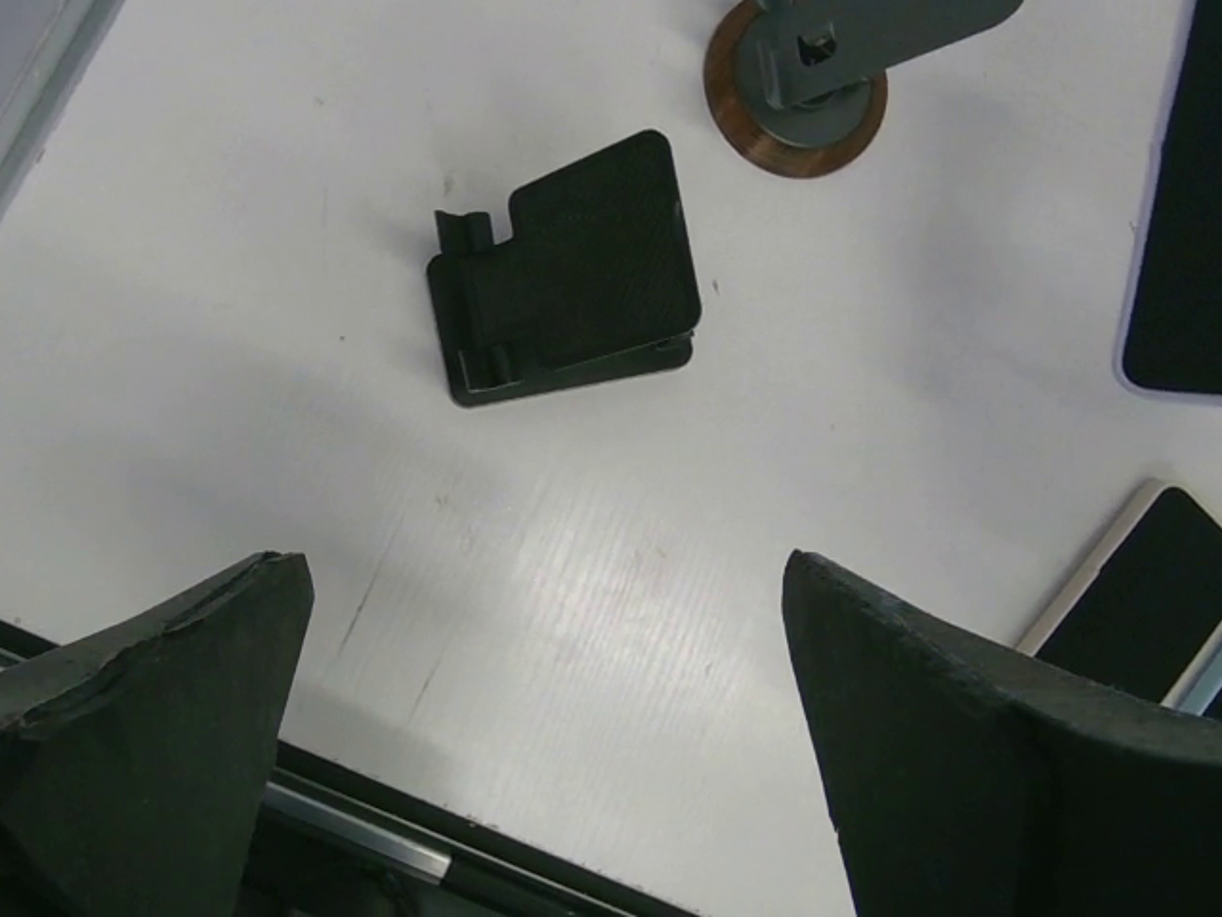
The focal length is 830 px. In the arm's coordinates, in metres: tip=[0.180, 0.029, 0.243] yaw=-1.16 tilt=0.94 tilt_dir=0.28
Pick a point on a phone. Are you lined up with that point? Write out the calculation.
Phone: pixel (1131, 629)
Spot straight below the gripper: (463, 535)
Error right in the image ≈ 0.334 m
Error up in the image ≈ -0.048 m
Image right, in the arm's axes = (cos(yaw), sin(yaw)) = (cos(-1.16), sin(-1.16)) = (0.399, -0.917)
Image up, in the arm's axes = (-sin(yaw), cos(yaw)) = (0.917, 0.399)
Move = error right × image right + error up × image up = 0.334 × (0.399, -0.917) + (-0.048) × (0.917, 0.399) = (0.089, -0.325) m
Goal = tip + move = (0.180, 0.029) + (0.089, -0.325) = (0.269, -0.296) m
Distance to move = √(0.089² + (-0.325)²) = 0.337 m
Lined up (within 0.02 m)? 0.337 ≥ 0.02, so no
